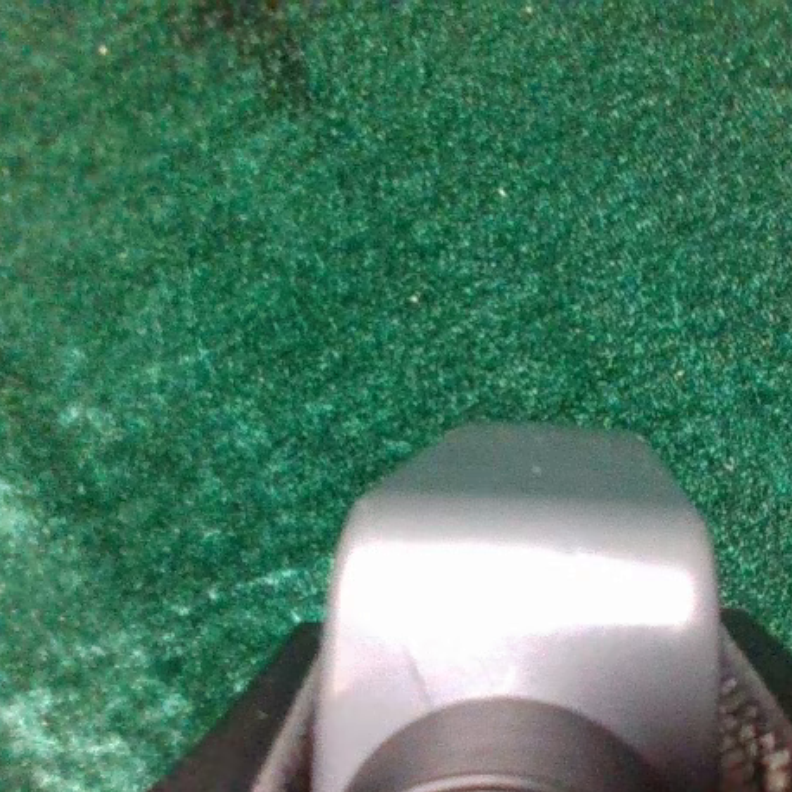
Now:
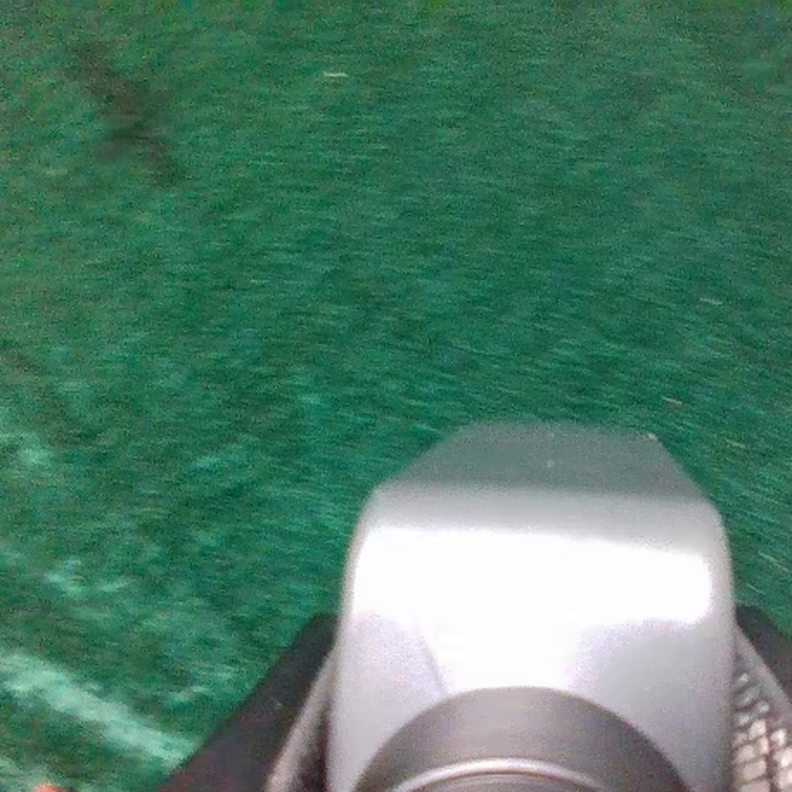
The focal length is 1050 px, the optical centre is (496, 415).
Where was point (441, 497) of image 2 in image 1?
moved
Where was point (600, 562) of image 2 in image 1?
moved
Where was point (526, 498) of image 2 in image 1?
moved
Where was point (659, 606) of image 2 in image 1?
moved
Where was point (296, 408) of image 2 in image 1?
hidden
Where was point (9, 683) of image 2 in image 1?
out of view
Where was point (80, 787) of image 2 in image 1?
out of view
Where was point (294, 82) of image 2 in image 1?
out of view
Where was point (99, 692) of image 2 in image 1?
out of view
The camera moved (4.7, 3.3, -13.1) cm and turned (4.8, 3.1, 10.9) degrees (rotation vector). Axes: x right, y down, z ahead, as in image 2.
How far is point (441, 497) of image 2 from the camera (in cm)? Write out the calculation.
Same point in image 1: it moved, so can't triangulate
Depth: about 10.2 cm
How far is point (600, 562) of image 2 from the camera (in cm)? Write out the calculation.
Same point in image 1: it moved, so can't triangulate
Depth: about 9.8 cm
